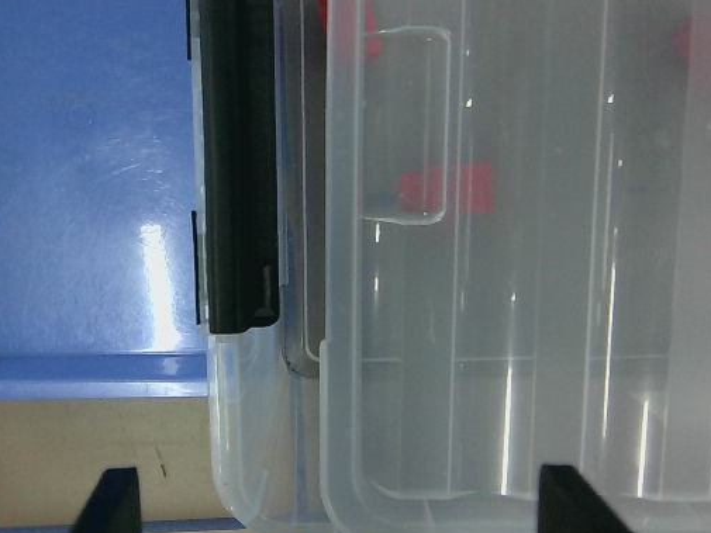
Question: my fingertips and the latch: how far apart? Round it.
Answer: 17 cm

